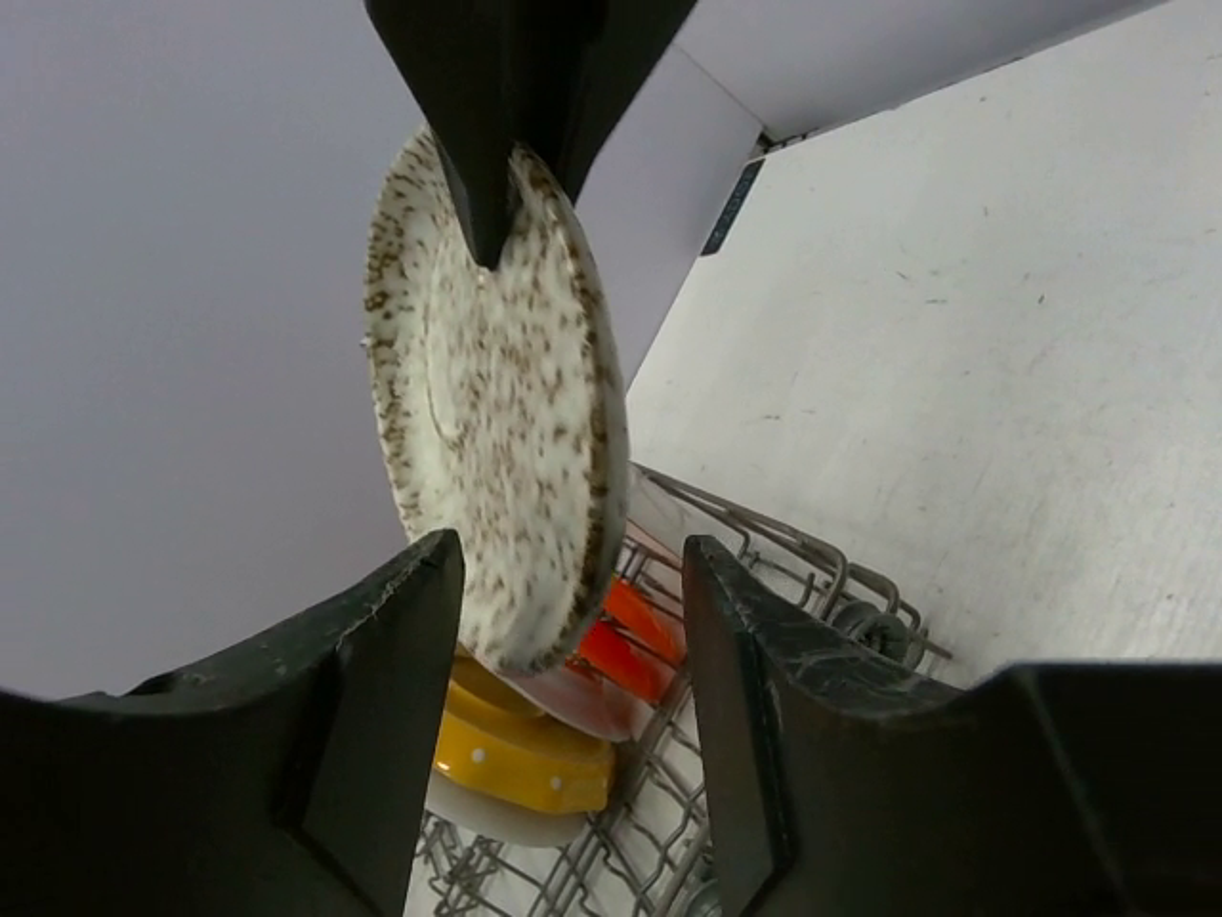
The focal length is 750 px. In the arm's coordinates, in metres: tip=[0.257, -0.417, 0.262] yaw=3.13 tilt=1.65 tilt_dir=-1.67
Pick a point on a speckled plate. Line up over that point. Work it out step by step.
Speckled plate: pixel (493, 363)
Where the gripper would land: (569, 550)
Error right in the picture ~ -0.003 m
Error up in the picture ~ 0.045 m
Picture right, in the arm's axes = (cos(yaw), sin(yaw)) = (cos(3.13), sin(3.13)) = (-1.000, 0.012)
Picture up, in the arm's axes = (-sin(yaw), cos(yaw)) = (-0.012, -1.000)
Move = error right * picture right + error up * picture up = -0.003 * (-1.000, 0.012) + 0.045 * (-0.012, -1.000) = (0.002, -0.045) m
Target = tip + move = (0.257, -0.417) + (0.002, -0.045) = (0.259, -0.462) m
Distance to move = sqrt(0.002**2 + (-0.045)**2) = 0.045 m
Lined up before the move (within 0.02 m)? 0.045 >= 0.02, so no
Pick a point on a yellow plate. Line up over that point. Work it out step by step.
Yellow plate: pixel (503, 749)
Where the gripper would land: (569, 550)
Error right in the picture ~ -0.232 m
Error up in the picture ~ 0.083 m, after correcting for the viewing angle (in raw pixels, the point is below the landing spot)
Picture right, in the arm's axes = (cos(yaw), sin(yaw)) = (cos(3.13), sin(3.13)) = (-1.000, 0.012)
Picture up, in the arm's axes = (-sin(yaw), cos(yaw)) = (-0.012, -1.000)
Move = error right * picture right + error up * picture up = -0.232 * (-1.000, 0.012) + 0.083 * (-0.012, -1.000) = (0.231, -0.086) m
Target = tip + move = (0.257, -0.417) + (0.231, -0.086) = (0.488, -0.503) m
Distance to move = sqrt(0.231**2 + (-0.086)**2) = 0.246 m
Lined up before the move (within 0.02 m)? 0.246 >= 0.02, so no
